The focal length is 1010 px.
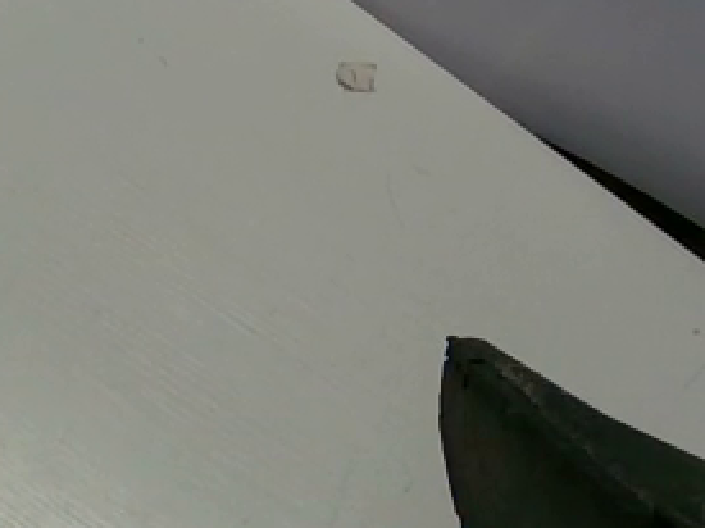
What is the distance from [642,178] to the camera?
69.6 centimetres

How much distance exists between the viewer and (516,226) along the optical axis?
2.031 ft

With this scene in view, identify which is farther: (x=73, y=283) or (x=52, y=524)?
(x=73, y=283)

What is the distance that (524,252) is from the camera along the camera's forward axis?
61.3cm

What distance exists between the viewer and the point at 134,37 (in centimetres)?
54.1

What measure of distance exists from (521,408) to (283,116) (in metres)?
0.465

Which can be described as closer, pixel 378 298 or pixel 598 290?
pixel 378 298

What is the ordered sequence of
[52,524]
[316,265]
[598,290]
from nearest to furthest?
[52,524] → [316,265] → [598,290]

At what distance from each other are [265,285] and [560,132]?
0.265 meters

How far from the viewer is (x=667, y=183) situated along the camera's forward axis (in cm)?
69.3

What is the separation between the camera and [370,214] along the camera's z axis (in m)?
0.570

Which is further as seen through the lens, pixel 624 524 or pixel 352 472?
pixel 352 472

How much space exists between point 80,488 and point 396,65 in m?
0.329

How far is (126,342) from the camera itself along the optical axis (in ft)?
1.535

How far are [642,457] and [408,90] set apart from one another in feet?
1.762

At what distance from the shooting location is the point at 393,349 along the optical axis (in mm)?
539

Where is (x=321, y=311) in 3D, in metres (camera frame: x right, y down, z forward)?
(-0.017, 0.025, 0.528)

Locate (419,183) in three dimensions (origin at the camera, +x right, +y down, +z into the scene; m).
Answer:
(0.037, -0.047, 0.596)

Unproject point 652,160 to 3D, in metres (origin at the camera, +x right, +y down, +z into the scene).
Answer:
(0.190, -0.067, 0.681)

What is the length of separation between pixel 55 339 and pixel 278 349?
0.371ft

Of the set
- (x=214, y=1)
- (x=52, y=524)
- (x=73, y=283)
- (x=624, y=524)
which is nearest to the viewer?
(x=624, y=524)

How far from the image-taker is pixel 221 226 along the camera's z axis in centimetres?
51.9

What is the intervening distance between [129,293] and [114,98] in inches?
4.36
